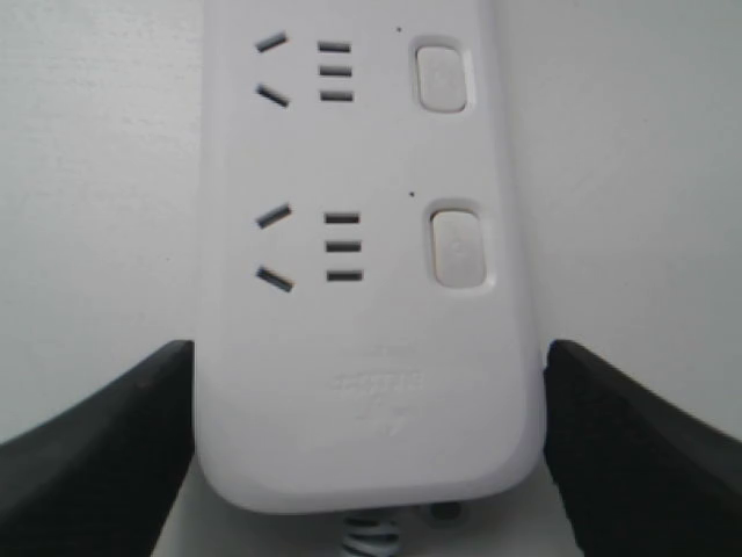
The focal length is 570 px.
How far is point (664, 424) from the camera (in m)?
0.08
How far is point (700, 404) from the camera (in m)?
0.15
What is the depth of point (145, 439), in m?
0.10
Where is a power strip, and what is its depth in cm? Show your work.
Location: (369, 362)
Edge pixels: (202, 256), (522, 256)
Apparent size = 522 - 202 = 320 px
Real size ≈ 6.9 cm
Depth = focal length * real size / apparent size = 570 * 6.9 / 320 = 12.3 cm
